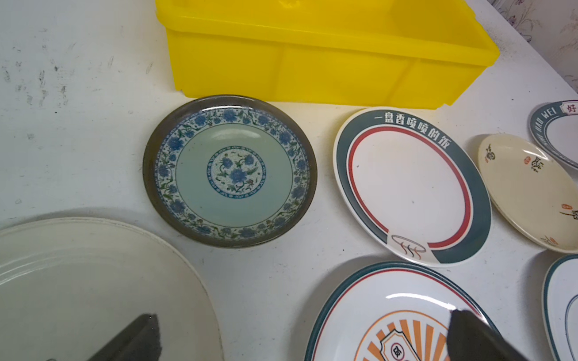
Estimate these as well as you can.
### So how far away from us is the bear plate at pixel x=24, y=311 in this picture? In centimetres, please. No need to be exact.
The depth is 20 centimetres.

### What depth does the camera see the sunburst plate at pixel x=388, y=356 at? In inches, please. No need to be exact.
9 inches, roughly.

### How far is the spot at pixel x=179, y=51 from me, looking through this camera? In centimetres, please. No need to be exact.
Close to 26 centimetres.

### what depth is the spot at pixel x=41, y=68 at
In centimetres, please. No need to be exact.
29 centimetres, roughly.

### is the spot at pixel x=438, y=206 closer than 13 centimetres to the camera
no

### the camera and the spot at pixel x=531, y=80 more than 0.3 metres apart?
yes

